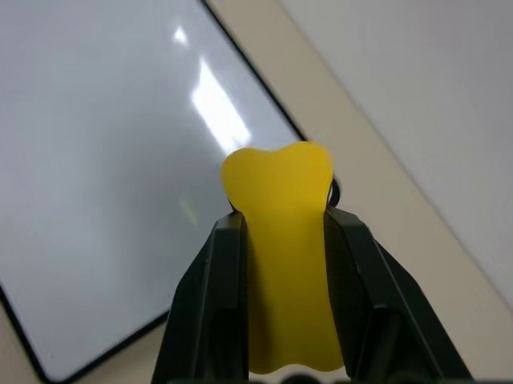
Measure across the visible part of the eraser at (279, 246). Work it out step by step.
Real span: about 6.2 cm
Edge pixels: (275, 150), (286, 365)
Span in pixels = sqrt((286 - 275)^2 + (365 - 150)^2) = 215 px
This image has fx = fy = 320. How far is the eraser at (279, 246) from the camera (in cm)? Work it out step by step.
Depth = focal length * real span / span in pixels = 320 * 6.2 / 215 = 9.2 cm
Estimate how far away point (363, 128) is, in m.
0.221
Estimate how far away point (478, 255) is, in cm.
21.9
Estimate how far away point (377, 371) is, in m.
0.067
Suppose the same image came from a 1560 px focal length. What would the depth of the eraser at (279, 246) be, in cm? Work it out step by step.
Depth = focal length * real span / span in pixels = 1560 * 6.2 / 215 = 45.0 cm
